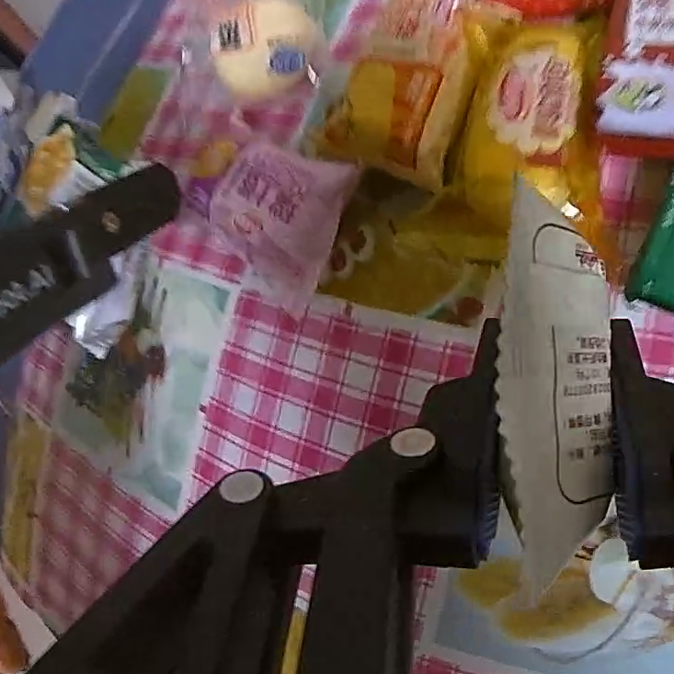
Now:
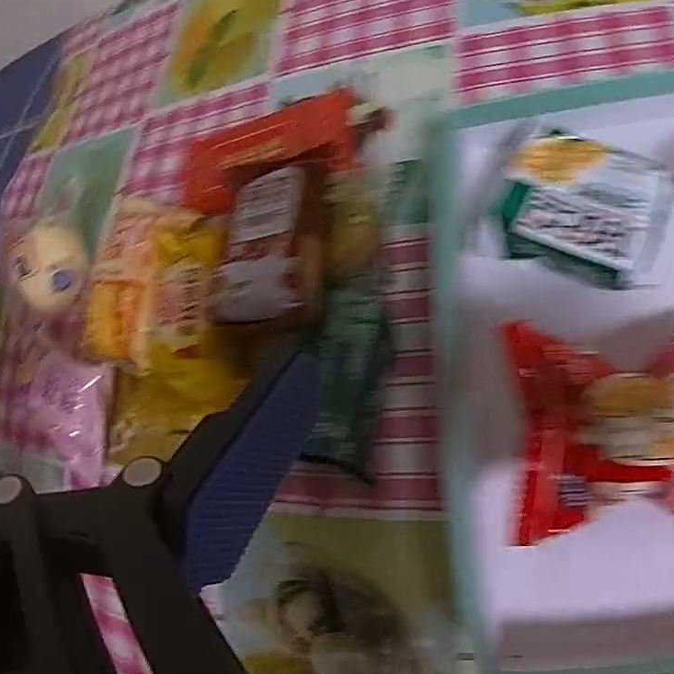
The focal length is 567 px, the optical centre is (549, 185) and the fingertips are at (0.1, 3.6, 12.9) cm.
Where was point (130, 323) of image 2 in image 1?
[418, 115]
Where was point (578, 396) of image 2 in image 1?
out of view
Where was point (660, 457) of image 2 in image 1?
out of view
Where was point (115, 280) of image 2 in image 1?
[401, 62]
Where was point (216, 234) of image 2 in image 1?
[577, 33]
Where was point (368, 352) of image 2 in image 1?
out of view
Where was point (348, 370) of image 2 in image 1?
out of view
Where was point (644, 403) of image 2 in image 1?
out of view
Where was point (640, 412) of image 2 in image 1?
out of view
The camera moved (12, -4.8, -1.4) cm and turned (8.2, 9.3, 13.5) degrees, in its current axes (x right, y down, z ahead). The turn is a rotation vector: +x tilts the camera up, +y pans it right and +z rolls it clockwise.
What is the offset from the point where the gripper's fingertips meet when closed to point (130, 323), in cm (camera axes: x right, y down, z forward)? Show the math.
Same point in image 1: (418, 115)
Lens distortion: too large to triangulate
Depth by eye ≈ 21.3 cm
Right of the camera ≈ -20.2 cm
Down from the camera ≈ 6.6 cm
From the fingertips = (right, down, depth) - fingertips = (-20.2, 6.6, 21.3) - (0.1, 3.6, 12.9) = (-20.3, 3.0, 8.4) cm
Would closing now pinch that exact spot? no
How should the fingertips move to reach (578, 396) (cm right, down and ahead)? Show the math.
Same point in image 1: out of view, so can't triangulate
Depth by eye ≈ 15.9 cm
Right of the camera ≈ 0.9 cm
Down from the camera ≈ 6.2 cm
From the fingertips = (right, down, depth) - fingertips = (0.9, 6.2, 15.9) - (0.1, 3.6, 12.9) = (0.8, 2.6, 3.0) cm
Would closing now pinch that exact spot? no
